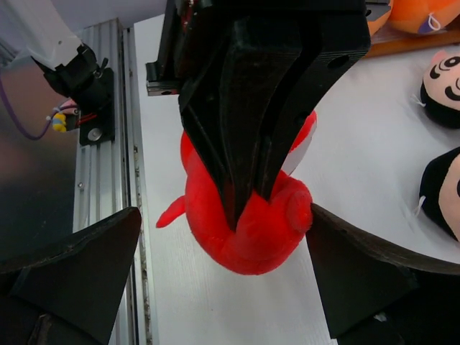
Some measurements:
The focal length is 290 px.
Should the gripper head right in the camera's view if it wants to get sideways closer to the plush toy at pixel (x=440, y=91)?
yes
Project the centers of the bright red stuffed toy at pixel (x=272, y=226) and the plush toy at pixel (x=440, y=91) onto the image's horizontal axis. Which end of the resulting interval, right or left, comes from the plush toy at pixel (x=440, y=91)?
right
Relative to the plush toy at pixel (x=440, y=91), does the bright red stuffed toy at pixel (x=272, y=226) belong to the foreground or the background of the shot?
the foreground
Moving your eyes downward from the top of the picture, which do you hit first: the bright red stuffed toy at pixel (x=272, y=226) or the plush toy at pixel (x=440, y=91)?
the plush toy
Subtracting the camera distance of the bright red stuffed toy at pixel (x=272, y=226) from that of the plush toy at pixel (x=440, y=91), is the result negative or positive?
positive
